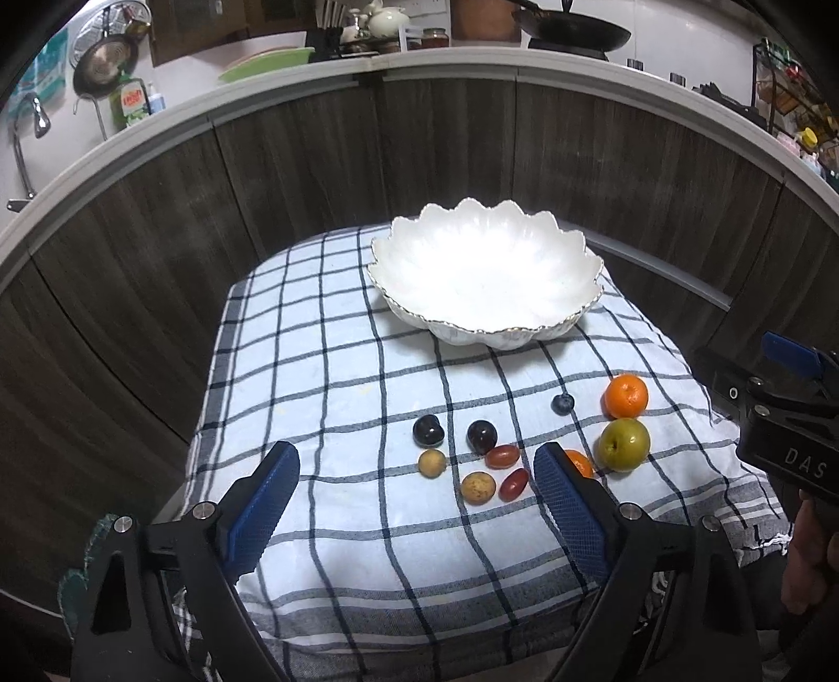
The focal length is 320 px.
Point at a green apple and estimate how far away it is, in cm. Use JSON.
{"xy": [622, 448], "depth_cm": 21.6}
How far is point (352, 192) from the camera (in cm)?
76.2
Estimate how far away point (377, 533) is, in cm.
22.6
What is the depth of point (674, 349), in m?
0.318
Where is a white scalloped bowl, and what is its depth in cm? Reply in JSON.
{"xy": [470, 273], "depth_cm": 43.0}
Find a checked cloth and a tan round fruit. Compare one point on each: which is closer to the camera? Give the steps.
Checked cloth: at (380, 576), depth ≈ 20.2 cm
Tan round fruit: at (479, 486), depth ≈ 23.1 cm
Compare the depths: 20.2 < 23.1
Closer to the camera: checked cloth
